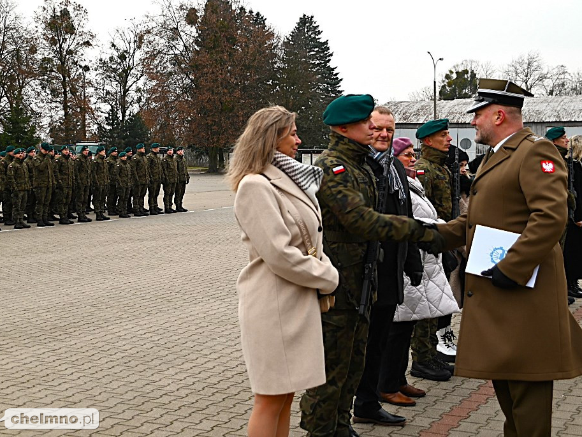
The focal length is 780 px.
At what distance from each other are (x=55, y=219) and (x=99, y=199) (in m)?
1.29

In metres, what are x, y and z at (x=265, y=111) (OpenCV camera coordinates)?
(-0.12, -0.52, 3.80)

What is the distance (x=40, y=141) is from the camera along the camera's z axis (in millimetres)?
41992

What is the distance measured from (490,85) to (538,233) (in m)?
0.86

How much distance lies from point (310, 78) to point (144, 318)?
164 ft

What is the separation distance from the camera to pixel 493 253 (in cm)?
373

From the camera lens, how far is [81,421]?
17.2 feet

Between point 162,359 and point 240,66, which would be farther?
point 240,66

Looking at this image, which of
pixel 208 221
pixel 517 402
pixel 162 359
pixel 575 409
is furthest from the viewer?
pixel 208 221

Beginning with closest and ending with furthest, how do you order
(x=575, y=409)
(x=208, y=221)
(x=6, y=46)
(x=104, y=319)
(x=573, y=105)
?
(x=575, y=409), (x=104, y=319), (x=208, y=221), (x=6, y=46), (x=573, y=105)

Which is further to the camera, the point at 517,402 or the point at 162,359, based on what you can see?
the point at 162,359

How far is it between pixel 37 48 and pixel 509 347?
49.0m

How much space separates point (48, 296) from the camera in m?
10.0

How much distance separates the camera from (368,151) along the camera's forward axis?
14.5 feet

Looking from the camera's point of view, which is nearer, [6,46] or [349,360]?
[349,360]

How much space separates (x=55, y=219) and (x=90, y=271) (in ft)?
33.4

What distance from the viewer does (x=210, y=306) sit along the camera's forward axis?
366 inches

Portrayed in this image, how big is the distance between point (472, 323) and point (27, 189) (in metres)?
17.9

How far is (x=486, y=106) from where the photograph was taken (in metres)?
3.94

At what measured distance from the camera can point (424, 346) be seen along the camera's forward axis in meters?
6.26

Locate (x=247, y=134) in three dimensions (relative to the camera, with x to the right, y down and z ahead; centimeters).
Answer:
(-21, -41, 377)

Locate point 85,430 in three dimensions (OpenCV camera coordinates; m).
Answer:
(-1.33, 1.37, 5.07)

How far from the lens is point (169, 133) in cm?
5282
